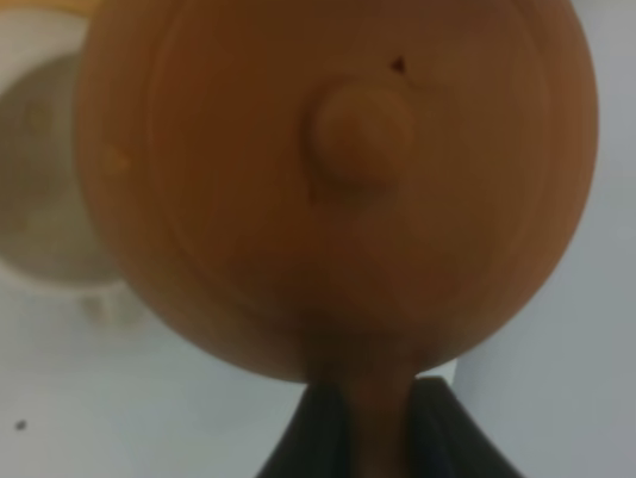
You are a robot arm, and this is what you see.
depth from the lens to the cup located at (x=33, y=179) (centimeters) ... 16.2
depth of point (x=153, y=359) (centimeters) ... 22.6
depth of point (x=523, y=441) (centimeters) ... 34.3
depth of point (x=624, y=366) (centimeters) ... 30.9
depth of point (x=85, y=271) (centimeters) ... 15.6
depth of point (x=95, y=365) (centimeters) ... 21.2
